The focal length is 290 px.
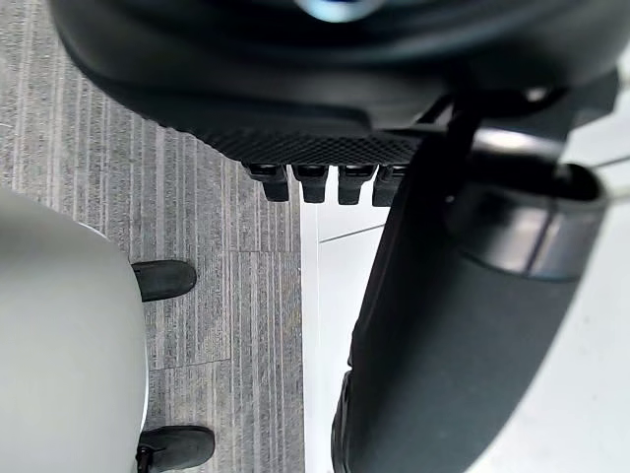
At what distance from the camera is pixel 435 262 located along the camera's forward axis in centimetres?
4.8

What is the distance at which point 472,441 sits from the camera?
0.061 m

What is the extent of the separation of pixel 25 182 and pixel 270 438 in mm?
631

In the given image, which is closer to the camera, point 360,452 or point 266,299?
point 360,452

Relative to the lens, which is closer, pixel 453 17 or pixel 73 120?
pixel 453 17

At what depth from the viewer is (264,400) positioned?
605mm

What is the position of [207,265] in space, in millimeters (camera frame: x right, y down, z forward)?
(-238, 29, 571)

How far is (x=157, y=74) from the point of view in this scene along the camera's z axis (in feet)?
0.144

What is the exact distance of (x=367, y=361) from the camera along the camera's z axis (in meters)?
0.061

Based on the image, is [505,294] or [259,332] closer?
[505,294]

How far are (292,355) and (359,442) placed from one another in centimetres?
60.7

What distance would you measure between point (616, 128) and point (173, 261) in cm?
59.8

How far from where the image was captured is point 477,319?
0.158ft

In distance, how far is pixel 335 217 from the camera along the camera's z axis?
0.517 m

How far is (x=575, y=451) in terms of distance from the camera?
20.1 centimetres

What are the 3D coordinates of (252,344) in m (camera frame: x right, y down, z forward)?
(-0.158, 0.191, 0.601)

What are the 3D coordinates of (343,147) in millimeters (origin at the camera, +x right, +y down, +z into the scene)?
(3, -26, 75)

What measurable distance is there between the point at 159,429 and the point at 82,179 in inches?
17.79

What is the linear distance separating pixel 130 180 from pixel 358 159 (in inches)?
22.77

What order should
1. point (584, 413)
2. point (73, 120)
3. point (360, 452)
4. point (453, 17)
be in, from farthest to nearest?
point (73, 120), point (584, 413), point (360, 452), point (453, 17)

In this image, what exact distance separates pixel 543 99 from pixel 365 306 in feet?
0.156

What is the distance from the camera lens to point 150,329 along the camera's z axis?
0.522 m

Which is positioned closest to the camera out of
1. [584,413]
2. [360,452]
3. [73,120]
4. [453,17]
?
[453,17]
